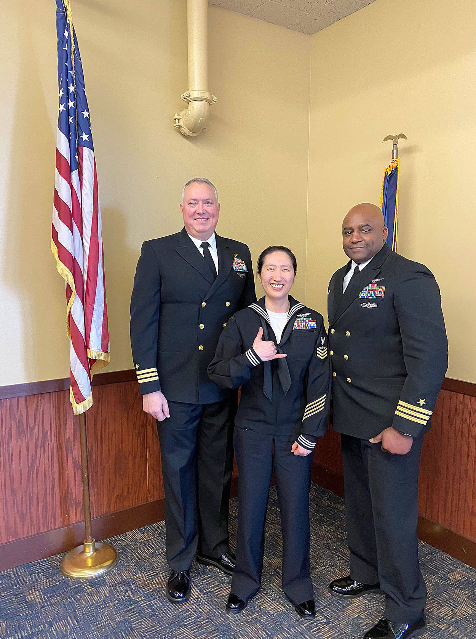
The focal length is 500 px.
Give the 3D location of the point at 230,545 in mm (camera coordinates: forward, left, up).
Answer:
(2686, 42, -1218)

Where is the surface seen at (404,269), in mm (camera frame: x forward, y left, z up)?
(1970, -659, 196)

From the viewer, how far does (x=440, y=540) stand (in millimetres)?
2640

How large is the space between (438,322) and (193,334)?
1037 mm

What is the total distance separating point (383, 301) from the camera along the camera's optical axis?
1.98 metres

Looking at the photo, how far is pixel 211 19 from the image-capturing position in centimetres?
297

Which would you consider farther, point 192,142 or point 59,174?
point 192,142

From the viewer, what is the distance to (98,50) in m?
2.58

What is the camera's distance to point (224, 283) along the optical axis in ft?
7.59

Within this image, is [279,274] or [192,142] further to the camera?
[192,142]

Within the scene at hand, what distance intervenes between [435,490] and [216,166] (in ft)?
7.36

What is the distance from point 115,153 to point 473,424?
7.63 feet

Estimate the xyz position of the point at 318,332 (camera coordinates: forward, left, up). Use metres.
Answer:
(2.10, -0.34, -0.05)

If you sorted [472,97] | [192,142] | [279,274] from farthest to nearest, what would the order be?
1. [192,142]
2. [472,97]
3. [279,274]

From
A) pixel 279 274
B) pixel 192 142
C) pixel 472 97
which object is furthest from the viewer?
pixel 192 142

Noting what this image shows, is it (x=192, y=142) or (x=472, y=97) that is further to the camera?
(x=192, y=142)

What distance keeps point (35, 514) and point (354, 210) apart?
216cm

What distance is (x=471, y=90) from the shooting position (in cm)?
244

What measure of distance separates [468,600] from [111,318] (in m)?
2.20

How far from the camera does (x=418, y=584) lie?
79.9 inches

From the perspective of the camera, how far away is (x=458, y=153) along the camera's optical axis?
2517 millimetres

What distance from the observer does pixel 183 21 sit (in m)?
2.85

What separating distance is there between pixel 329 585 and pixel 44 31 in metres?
2.95
